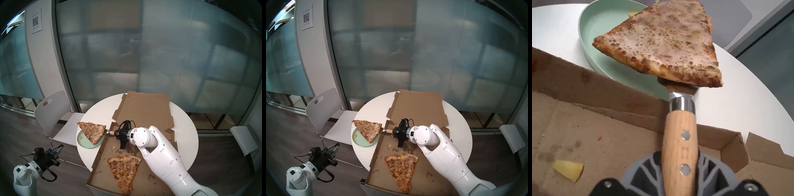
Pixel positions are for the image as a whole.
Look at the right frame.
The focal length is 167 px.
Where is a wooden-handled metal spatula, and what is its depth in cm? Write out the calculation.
Position in the image: (679, 153)
Endpoints: (661, 162), (697, 163)
Size in the image = √((697 − 661)² + (163 − 162)²) = 36 px
Real size ≈ 2.0 cm
Distance = focal length × real size / size in the image = 167 × 2.0 / 36 = 9.3 cm
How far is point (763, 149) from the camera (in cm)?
28.0
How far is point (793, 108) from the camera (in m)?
0.714
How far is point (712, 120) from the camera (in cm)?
25.8
